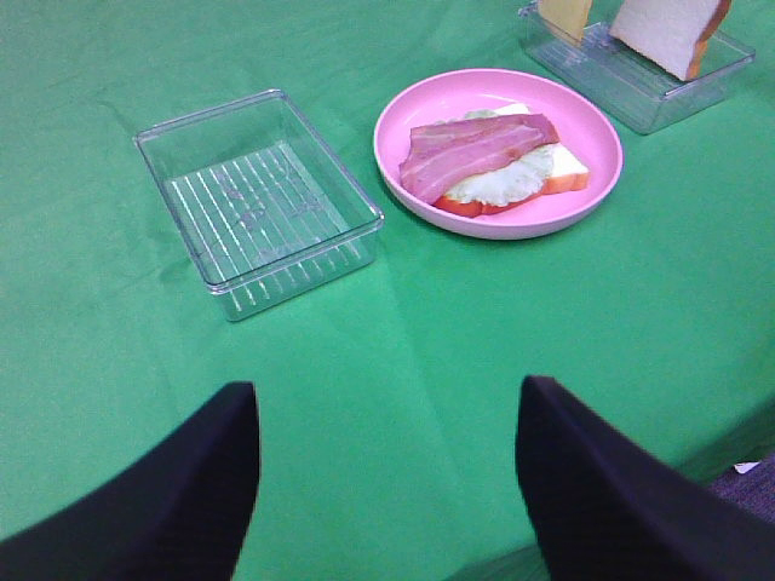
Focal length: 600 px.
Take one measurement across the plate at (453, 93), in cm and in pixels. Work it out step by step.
Real span ≈ 20.7 cm
Edges: (374, 154), (623, 154)
Span in pixels = 623 - 374 = 249 px
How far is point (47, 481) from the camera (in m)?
0.36
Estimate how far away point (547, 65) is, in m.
0.64
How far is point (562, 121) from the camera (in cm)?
55.6
